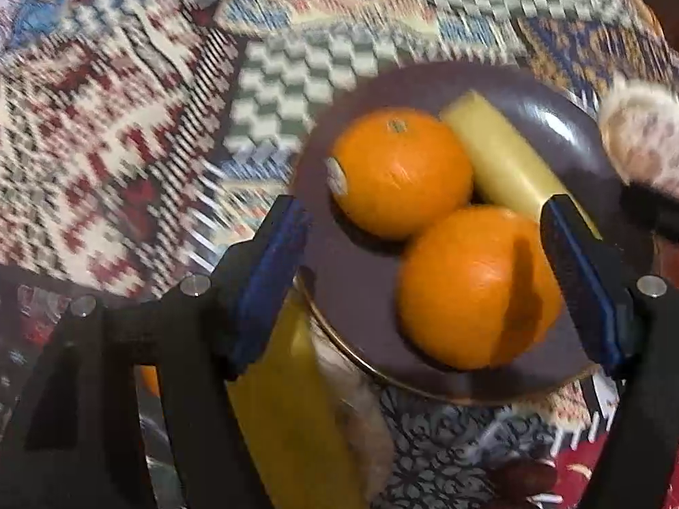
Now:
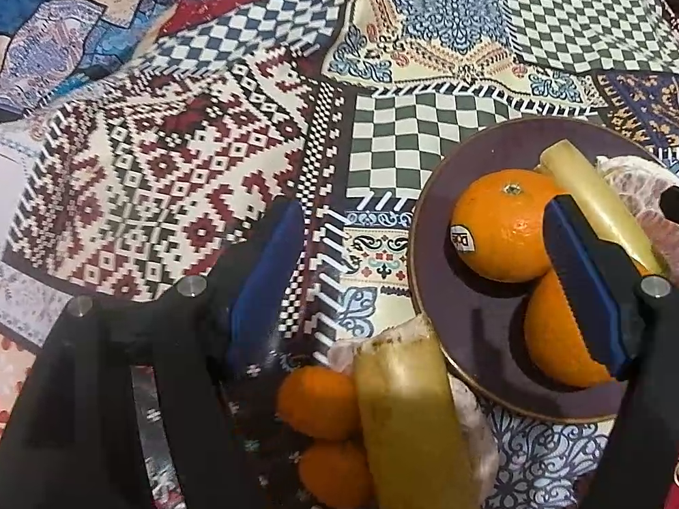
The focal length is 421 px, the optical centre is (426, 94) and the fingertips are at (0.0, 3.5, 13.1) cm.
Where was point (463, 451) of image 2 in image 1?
[346, 434]
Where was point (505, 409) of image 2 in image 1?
[399, 388]
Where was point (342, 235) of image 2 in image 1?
[218, 190]
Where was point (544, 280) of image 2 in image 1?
[429, 231]
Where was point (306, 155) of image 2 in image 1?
[188, 107]
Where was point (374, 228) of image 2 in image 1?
[251, 181]
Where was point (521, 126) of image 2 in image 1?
[425, 70]
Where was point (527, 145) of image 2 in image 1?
[431, 91]
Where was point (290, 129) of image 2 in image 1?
[173, 81]
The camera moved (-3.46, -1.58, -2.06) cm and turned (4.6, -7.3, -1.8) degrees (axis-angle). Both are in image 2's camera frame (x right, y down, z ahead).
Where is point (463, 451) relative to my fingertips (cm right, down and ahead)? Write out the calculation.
In image 1: (346, 434)
Lens distortion: too large to triangulate
Depth ≈ 11.3 cm
Right of the camera ≈ 1.4 cm
Down from the camera ≈ 13.2 cm
From the fingertips = (right, down, depth) - fingertips = (1.4, 13.2, 11.3) - (0.0, 3.5, 13.1) = (1.4, 9.7, -1.8) cm
Would the fingertips close on that exact spot? no
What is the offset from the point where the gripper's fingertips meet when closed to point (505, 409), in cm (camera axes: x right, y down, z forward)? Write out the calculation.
In image 1: (399, 388)
Lens distortion: too large to triangulate
Depth ≈ 15.9 cm
Right of the camera ≈ 3.8 cm
Down from the camera ≈ 15.2 cm
From the fingertips = (right, down, depth) - fingertips = (3.8, 15.2, 15.9) - (0.0, 3.5, 13.1) = (3.8, 11.7, 2.8) cm
Would the fingertips close on that exact spot? no
